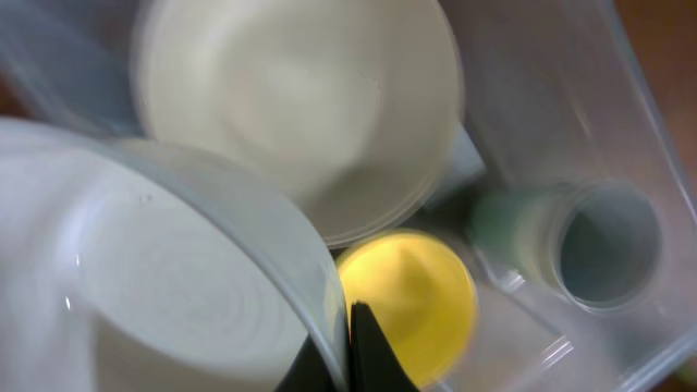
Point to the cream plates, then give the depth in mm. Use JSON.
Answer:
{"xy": [306, 99], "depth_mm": 270}

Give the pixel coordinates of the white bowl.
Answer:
(164, 284)

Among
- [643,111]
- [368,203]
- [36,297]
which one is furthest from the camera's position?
[643,111]

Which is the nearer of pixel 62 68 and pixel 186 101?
pixel 186 101

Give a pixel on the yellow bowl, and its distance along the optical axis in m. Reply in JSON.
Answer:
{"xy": [419, 294], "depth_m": 0.301}

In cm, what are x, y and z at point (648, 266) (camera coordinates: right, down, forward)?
(18.6, 4.3, 21.8)

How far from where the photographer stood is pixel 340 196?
27.1 cm

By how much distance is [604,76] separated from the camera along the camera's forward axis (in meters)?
0.35

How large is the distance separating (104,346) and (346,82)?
224 mm

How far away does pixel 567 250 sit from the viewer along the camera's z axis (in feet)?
0.89

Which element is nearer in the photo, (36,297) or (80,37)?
(36,297)

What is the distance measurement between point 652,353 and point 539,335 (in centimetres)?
14.5

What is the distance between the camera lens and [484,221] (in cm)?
28.9

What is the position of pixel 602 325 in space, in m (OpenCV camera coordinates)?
(0.265, 0.135, 0.367)

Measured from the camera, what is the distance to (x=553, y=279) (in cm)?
20.9

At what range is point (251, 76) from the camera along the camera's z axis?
257 mm

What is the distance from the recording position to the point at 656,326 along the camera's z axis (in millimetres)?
379

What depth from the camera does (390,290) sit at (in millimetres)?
301

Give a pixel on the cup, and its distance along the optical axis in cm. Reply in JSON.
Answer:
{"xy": [599, 245], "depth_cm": 24.9}

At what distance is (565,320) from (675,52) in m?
0.30

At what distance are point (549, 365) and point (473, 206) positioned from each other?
0.627ft
